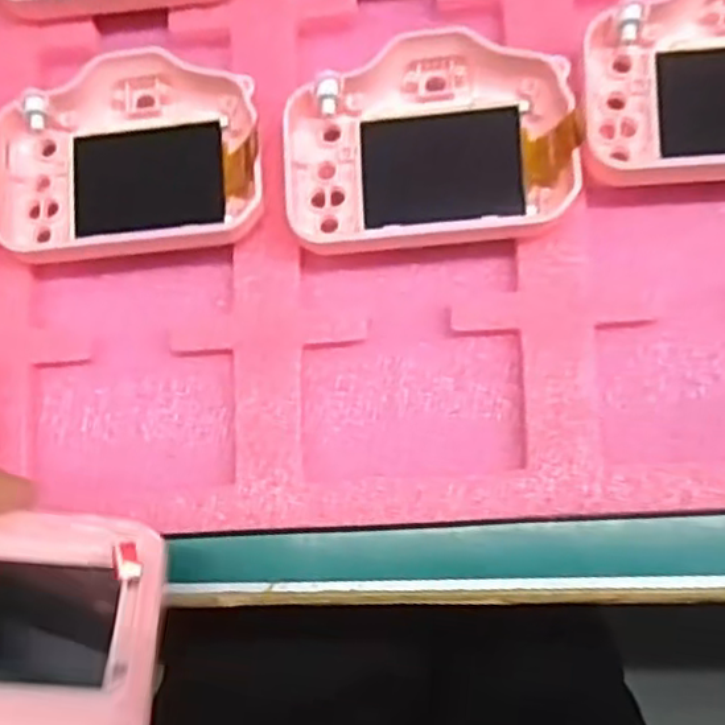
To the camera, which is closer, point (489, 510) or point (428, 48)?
point (489, 510)

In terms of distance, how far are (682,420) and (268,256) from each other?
13.3 cm

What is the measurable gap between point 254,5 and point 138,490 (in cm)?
15.9

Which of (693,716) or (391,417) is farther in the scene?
(693,716)

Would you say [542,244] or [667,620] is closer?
[542,244]

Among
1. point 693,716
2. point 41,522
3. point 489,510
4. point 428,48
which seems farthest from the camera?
point 693,716

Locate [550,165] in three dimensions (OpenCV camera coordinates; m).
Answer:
(0.053, -0.055, 0.260)

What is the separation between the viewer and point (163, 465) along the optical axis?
25.3 cm

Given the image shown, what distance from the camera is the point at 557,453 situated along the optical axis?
244mm

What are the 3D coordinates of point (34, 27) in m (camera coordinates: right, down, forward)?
(-0.109, -0.109, 0.290)

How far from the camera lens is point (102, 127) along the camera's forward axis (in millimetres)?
277

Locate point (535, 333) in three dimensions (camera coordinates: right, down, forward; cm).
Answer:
(5.0, -0.7, 25.5)

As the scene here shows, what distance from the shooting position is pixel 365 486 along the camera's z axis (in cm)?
24.3

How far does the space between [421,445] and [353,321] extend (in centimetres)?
4.3

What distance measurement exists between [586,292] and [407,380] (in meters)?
0.058

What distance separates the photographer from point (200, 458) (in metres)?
0.253

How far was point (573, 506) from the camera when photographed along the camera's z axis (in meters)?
0.239

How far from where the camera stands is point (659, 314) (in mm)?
258

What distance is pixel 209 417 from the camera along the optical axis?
0.850 ft

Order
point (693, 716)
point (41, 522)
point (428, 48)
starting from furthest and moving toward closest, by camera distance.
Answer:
point (693, 716) → point (428, 48) → point (41, 522)

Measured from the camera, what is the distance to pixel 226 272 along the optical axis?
26.9 centimetres

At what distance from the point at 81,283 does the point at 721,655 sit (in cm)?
119.8
